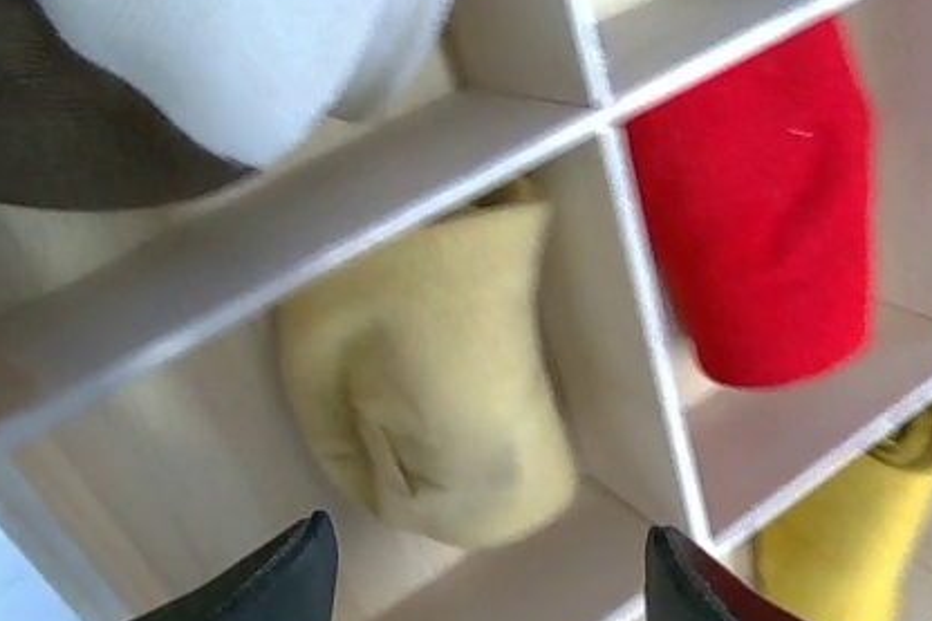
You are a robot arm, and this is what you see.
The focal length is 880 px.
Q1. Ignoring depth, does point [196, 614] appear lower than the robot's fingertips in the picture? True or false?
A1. True

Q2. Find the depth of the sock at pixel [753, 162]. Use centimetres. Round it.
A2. 18 centimeters

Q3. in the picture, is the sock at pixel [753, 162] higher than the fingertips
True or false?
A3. True

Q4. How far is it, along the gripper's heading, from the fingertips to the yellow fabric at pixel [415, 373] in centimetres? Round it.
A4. 3 centimeters

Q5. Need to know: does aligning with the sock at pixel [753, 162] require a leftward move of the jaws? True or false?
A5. False

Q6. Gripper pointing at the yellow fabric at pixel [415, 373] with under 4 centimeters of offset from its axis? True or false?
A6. True

